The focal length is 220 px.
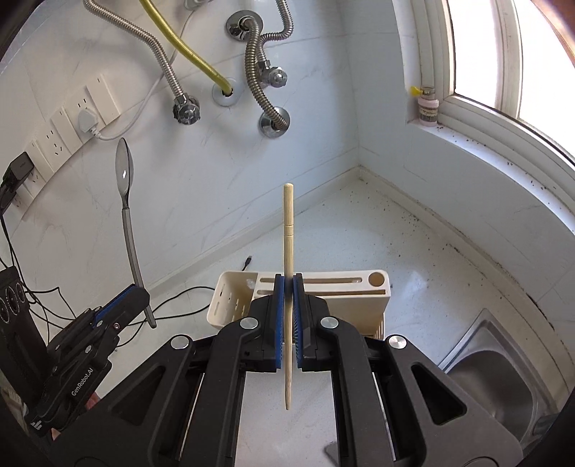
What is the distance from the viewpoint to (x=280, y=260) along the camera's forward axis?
48.8cm

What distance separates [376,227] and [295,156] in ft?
0.80

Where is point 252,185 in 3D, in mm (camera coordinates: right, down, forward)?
(-72, -90, 471)

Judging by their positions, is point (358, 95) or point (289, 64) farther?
point (358, 95)

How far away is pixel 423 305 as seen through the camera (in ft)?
1.09

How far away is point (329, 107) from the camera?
1.436ft

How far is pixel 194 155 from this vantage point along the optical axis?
36.8 cm

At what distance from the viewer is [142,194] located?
1.159ft

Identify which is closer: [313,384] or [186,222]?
[313,384]

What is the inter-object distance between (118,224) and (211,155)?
0.24 metres

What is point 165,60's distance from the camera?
22.0 cm

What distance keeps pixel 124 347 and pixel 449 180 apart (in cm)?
85.6

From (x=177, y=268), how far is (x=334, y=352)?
51.7 cm

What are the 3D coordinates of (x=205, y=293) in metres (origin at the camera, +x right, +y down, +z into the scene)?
(-0.188, 0.155, 0.473)

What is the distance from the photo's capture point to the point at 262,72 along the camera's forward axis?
28.8 centimetres

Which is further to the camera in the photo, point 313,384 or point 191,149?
point 191,149

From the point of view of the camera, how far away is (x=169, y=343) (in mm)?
63

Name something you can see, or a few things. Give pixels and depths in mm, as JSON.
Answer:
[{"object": "desk", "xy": [413, 252], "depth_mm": 410}, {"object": "holder", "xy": [323, 291], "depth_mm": 234}, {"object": "light wooden chopstick", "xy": [288, 252], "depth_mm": 123}]
